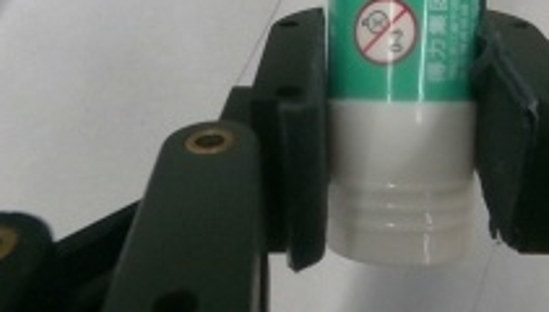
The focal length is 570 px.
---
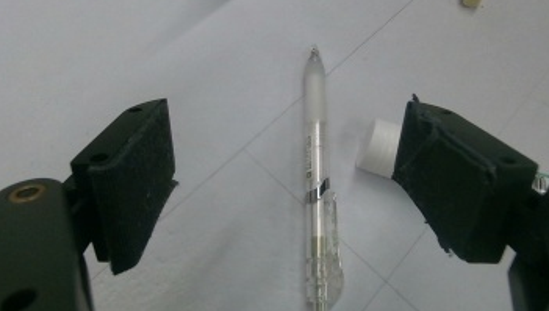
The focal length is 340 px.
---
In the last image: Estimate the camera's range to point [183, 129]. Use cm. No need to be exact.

18 centimetres

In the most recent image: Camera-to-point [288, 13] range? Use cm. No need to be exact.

22 centimetres

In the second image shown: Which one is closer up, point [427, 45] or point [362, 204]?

point [362, 204]

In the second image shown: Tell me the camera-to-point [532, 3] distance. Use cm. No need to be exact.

23 centimetres

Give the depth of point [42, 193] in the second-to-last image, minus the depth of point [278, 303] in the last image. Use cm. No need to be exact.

3 centimetres

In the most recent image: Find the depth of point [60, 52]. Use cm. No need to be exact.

19 centimetres

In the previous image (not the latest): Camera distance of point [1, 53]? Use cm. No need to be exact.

19 centimetres

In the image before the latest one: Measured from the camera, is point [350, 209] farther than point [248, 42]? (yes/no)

no

